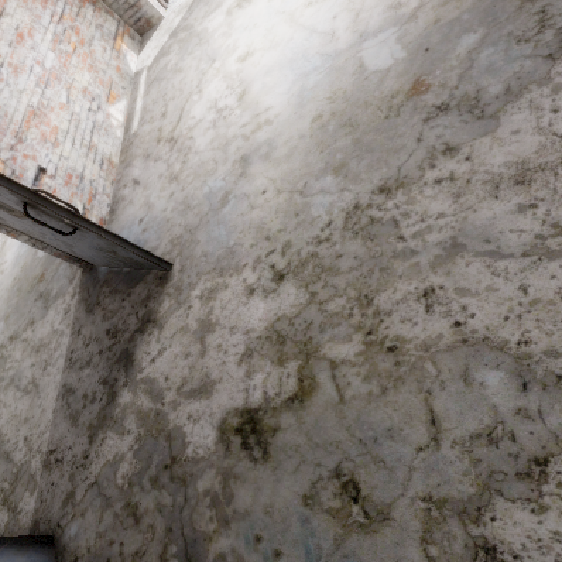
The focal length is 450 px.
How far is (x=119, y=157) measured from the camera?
5.11 meters

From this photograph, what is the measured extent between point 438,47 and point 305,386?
2.37 meters

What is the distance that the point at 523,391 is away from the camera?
2.15m

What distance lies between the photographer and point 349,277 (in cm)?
280

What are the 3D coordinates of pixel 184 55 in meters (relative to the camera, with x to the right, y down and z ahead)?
(-1.18, -2.75, 5.12)

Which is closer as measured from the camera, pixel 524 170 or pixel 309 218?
pixel 524 170

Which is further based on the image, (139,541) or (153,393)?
(153,393)

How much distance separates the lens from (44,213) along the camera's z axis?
3.04 m

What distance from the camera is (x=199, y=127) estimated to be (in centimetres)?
433

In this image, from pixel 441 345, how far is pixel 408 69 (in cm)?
190

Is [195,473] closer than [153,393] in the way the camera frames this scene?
Yes

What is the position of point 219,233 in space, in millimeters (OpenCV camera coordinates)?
(-510, -395, 3599)

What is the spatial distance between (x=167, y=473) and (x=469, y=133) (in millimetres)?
2820

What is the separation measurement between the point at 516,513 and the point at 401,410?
56cm

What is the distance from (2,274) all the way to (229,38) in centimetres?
436

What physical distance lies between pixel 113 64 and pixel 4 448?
466cm

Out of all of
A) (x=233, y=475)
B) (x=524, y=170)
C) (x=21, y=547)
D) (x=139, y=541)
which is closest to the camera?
(x=524, y=170)

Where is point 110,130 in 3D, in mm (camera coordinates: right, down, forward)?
(-2077, -1836, 5109)

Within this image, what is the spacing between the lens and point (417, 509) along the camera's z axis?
2.22m

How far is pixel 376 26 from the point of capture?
3.43 meters

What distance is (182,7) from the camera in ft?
18.6

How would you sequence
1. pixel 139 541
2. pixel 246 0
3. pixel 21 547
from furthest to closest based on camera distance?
pixel 246 0 > pixel 21 547 > pixel 139 541

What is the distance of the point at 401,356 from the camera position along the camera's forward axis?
2.48 metres
